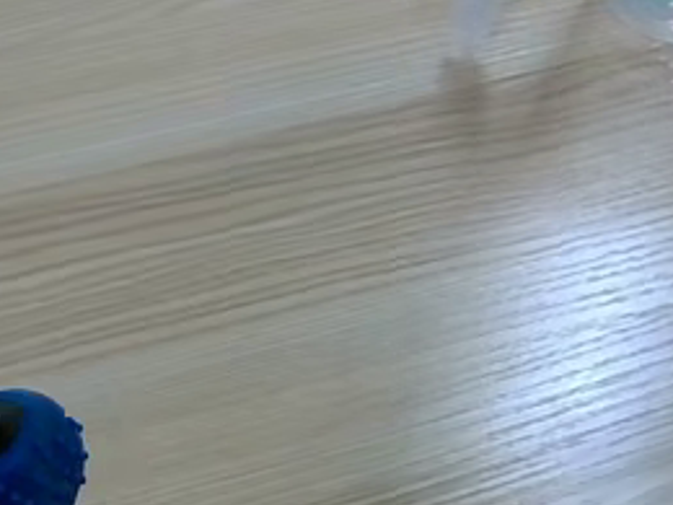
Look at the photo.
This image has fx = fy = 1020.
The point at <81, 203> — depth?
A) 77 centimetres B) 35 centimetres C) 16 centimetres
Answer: B
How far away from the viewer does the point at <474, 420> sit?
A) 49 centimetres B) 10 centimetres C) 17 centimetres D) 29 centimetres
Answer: D
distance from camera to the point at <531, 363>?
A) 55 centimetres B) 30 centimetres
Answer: B
